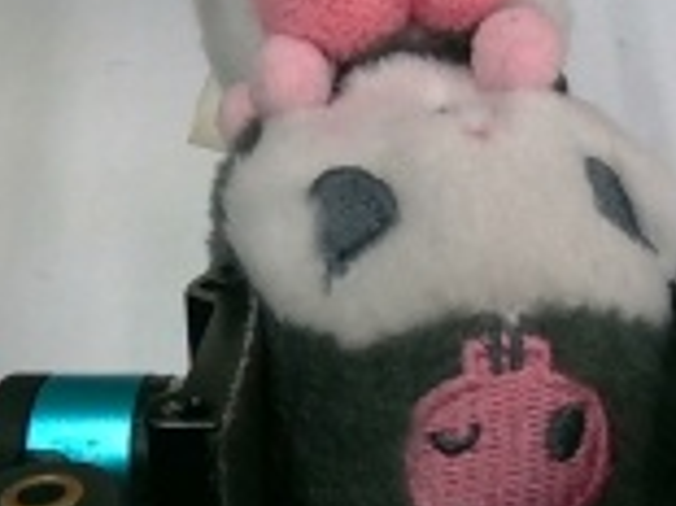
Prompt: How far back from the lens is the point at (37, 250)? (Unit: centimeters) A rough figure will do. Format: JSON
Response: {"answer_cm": 26}

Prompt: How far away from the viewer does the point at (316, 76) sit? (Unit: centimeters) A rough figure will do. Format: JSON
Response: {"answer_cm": 8}

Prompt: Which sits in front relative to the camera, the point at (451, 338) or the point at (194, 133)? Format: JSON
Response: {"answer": "point at (451, 338)"}

